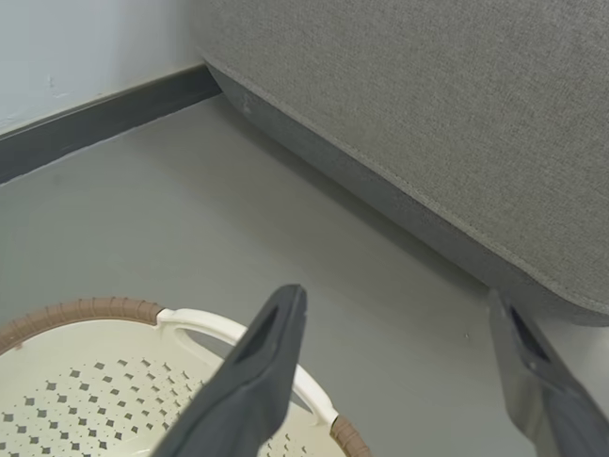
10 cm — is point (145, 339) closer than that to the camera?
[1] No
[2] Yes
[1]
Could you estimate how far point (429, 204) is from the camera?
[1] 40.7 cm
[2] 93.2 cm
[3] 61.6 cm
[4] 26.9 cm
[1]
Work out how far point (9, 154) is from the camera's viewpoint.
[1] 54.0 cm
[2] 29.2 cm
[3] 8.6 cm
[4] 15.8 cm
[1]
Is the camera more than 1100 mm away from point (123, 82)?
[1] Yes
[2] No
[2]
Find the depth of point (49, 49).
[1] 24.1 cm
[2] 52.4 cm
[2]
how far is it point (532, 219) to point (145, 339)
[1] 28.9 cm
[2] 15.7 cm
[1]
